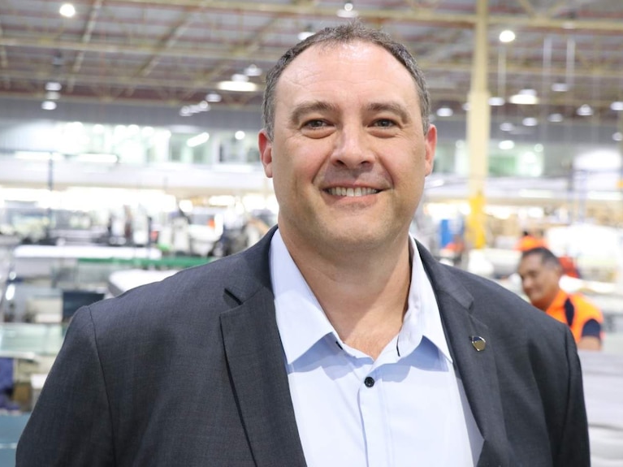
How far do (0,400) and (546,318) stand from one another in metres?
3.00

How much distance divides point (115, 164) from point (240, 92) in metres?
18.4

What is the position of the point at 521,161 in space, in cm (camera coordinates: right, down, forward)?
(737, -253, 2940)

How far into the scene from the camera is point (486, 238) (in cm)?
1547

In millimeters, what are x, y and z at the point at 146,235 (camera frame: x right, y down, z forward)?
(-1984, 29, 10136)

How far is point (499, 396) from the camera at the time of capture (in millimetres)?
1381

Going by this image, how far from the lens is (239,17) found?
17874 millimetres

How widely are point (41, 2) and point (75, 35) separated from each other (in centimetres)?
289

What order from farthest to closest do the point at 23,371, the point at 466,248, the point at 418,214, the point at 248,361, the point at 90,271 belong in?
the point at 466,248 > the point at 90,271 > the point at 418,214 > the point at 23,371 > the point at 248,361

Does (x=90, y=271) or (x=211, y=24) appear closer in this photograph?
(x=90, y=271)

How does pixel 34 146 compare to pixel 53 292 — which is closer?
pixel 53 292

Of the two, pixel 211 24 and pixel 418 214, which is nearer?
pixel 418 214

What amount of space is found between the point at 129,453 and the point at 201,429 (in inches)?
5.1

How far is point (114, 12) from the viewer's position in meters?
17.4

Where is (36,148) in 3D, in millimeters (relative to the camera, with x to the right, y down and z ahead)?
(-8142, -2522, 24935)

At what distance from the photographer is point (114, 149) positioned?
24961 millimetres

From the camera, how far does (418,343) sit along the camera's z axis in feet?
4.41

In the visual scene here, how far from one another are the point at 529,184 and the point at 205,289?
14.6m

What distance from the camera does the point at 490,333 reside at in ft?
4.74

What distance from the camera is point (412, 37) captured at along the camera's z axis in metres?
19.2

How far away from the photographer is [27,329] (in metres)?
4.56

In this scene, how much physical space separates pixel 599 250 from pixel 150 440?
9088 millimetres

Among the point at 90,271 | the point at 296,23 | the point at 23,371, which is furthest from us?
the point at 296,23
